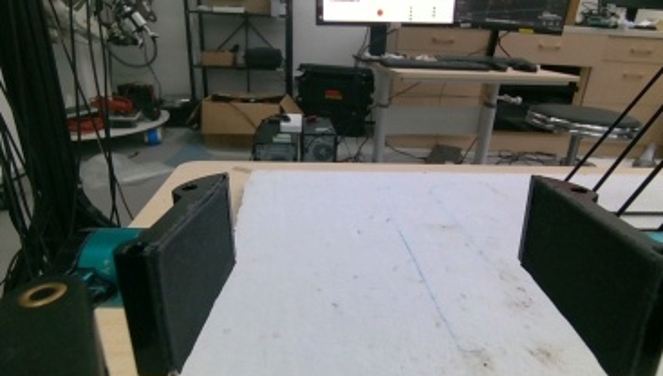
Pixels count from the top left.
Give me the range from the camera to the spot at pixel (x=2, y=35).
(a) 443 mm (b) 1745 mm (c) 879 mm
(c) 879 mm
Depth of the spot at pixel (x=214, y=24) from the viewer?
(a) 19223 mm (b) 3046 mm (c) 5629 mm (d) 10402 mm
(b) 3046 mm
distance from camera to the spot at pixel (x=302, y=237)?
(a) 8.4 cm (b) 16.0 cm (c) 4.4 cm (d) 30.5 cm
(d) 30.5 cm
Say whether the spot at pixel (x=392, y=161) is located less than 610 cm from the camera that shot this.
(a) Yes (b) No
(a) Yes
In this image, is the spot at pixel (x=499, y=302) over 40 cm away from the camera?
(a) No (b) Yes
(a) No
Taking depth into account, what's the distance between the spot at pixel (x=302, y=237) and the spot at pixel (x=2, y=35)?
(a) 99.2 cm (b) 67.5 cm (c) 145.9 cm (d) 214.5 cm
(a) 99.2 cm
